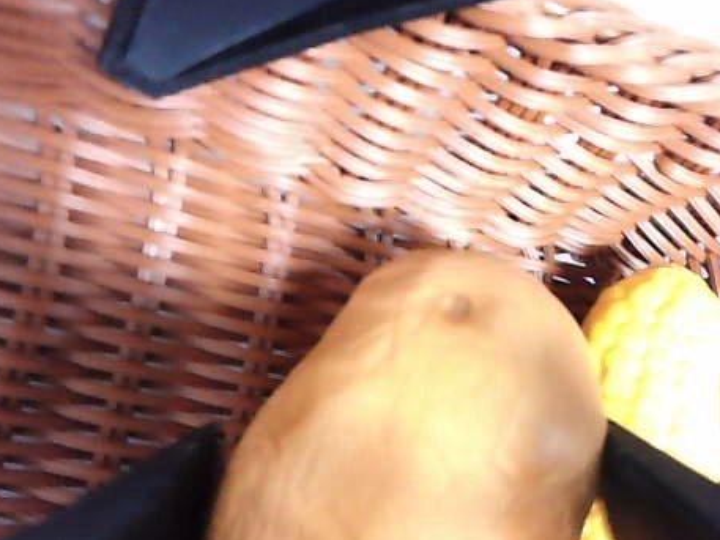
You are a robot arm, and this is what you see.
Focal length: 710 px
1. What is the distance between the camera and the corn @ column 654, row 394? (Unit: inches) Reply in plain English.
Somewhere near 5.8in.
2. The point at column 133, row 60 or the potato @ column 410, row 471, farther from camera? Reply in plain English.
Probably the point at column 133, row 60.
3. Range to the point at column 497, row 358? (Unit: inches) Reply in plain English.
About 4.1in.
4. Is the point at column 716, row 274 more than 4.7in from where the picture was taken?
Yes
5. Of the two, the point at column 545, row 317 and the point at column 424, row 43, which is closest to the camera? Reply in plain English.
That's the point at column 545, row 317.
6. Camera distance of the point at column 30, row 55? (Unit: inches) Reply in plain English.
5.6in from the camera.
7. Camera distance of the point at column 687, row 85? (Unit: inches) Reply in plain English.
That's 5.6in.
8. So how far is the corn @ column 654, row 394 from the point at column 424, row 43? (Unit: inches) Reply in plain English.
Approximately 3.4in.
